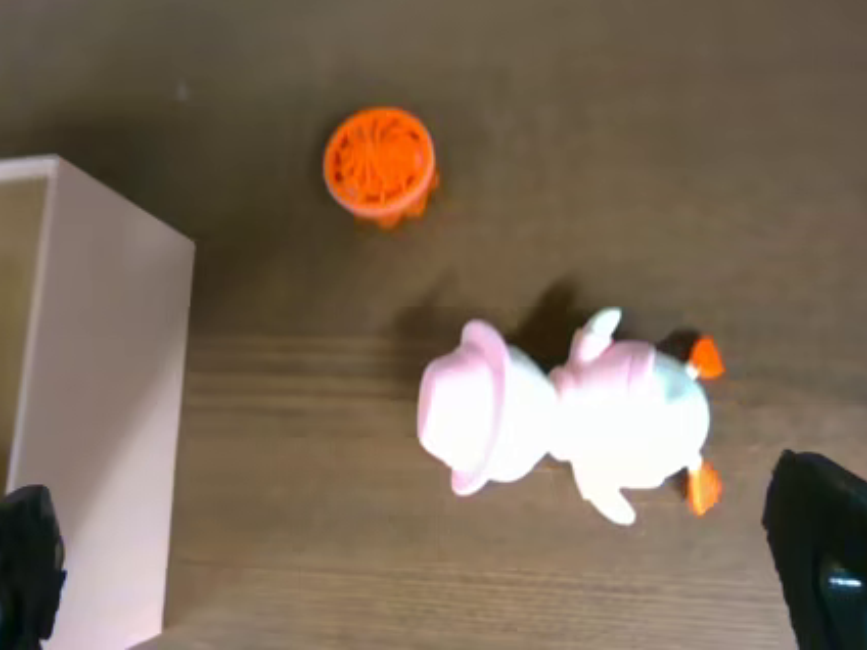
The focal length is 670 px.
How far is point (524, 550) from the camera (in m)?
0.272
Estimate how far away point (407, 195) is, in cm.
29.9
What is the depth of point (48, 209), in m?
0.244
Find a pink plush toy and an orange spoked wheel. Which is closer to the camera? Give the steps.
Pink plush toy: pixel (612, 415), depth: about 23.9 cm
Orange spoked wheel: pixel (379, 160), depth: about 30.6 cm
Comparison: 23.9 < 30.6
Closer: pink plush toy
